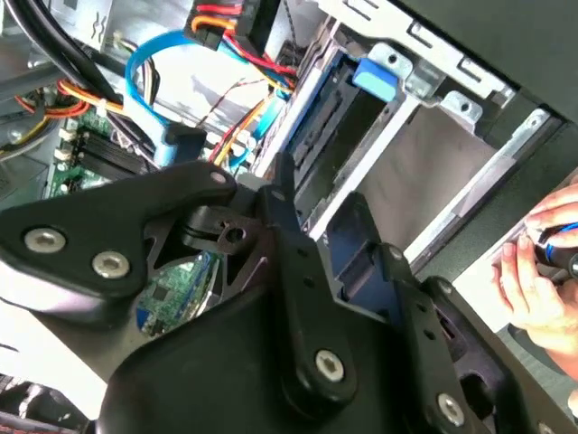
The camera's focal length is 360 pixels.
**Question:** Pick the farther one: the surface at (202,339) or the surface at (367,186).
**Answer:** The surface at (367,186)

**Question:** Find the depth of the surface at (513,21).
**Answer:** ~11.2 centimeters

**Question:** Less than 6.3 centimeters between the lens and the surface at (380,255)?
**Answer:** Nope

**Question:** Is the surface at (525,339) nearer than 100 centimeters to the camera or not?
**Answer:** Yep

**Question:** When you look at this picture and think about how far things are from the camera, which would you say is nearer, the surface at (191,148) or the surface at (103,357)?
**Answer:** The surface at (103,357)

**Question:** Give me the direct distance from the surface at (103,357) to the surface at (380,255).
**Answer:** ~8.6 centimeters

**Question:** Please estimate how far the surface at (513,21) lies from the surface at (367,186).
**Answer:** ~20.1 centimeters

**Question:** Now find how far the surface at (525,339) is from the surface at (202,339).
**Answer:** ~68.7 centimeters

